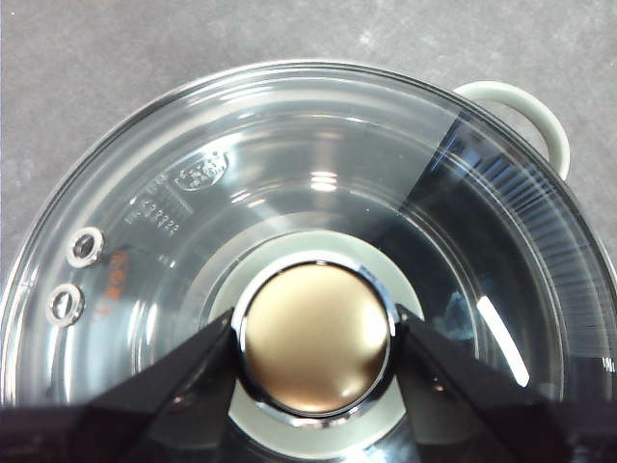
the spot at pixel (206, 202) range from camera = 0.179 m.
farther one between the spot at pixel (52, 248) and the spot at pixel (458, 73) = The spot at pixel (458, 73).
camera distance the spot at pixel (438, 203) minus the spot at pixel (331, 268) = 0.067 m.
range to the spot at pixel (419, 68) = 0.360 m.
